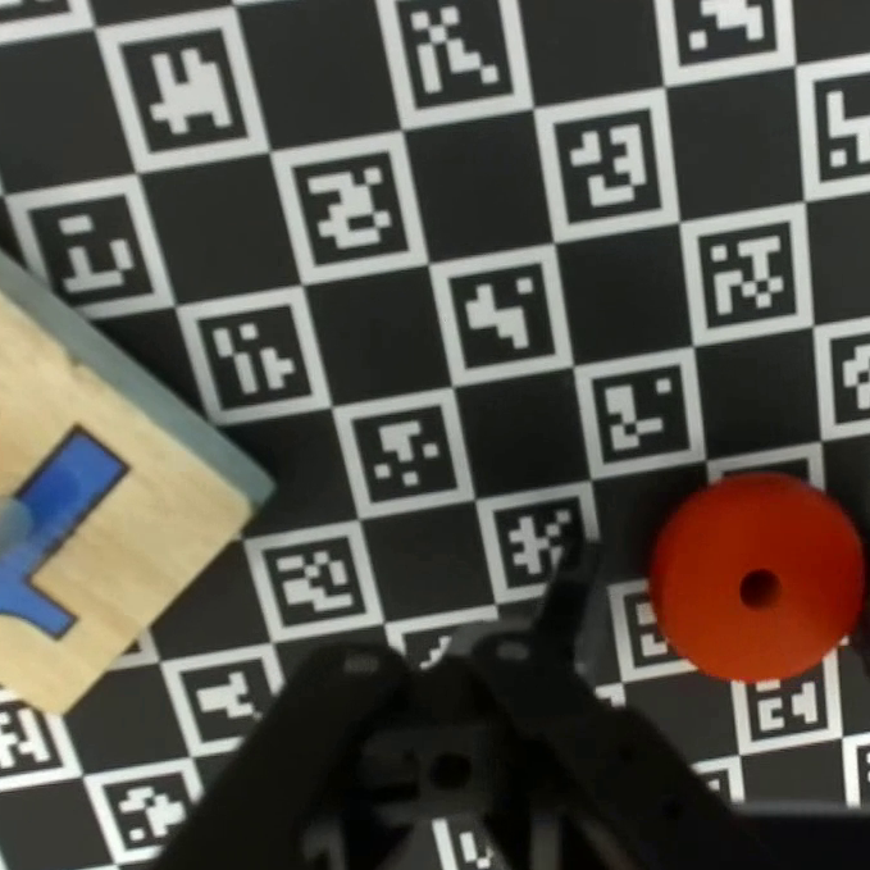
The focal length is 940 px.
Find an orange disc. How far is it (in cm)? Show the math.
Location: (756, 555)
Edge pixels: (650, 577), (864, 577)
Size in pixels = 864 − 650 = 214 px
Real size ≈ 3.4 cm
Depth = focal length × real size / size in pixels = 940 × 3.4 / 214 = 14.9 cm
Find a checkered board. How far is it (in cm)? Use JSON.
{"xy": [551, 258], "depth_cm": 14.8}
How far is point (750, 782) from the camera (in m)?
0.181
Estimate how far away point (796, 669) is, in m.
0.154
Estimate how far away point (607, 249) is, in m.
0.148
